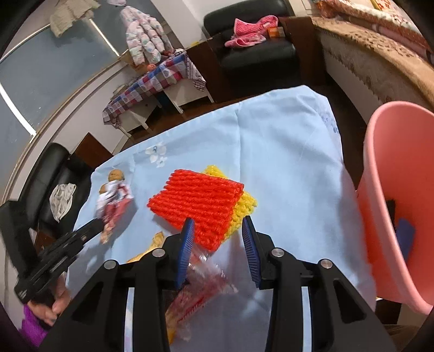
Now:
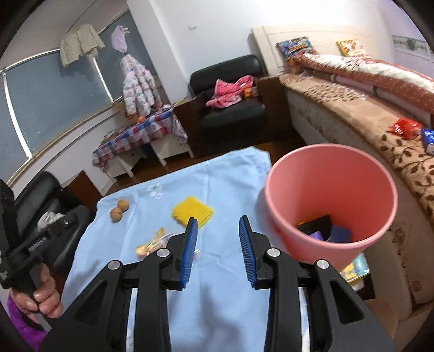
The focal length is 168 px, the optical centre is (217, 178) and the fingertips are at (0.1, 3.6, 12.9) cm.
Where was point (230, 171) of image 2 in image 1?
[280, 121]
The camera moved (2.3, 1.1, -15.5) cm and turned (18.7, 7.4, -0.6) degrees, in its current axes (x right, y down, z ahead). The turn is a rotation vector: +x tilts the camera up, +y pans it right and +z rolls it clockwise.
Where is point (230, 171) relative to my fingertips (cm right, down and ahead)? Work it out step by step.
In image 1: (280, 121)
Lens distortion: too large to triangulate
Estimated depth ≈ 36.6 cm
Right of the camera = (x - centre x) × depth / focal length = (230 - 217) × 36.6 / 168 = 2.8 cm
Down from the camera = (y - centre y) × depth / focal length = (171 - 178) × 36.6 / 168 = -1.5 cm
From the fingertips = (right, down, depth) - fingertips = (2.8, -1.5, 36.6) - (0.1, 3.6, 12.9) = (2.7, -5.1, 23.7) cm
Between the fingers? no
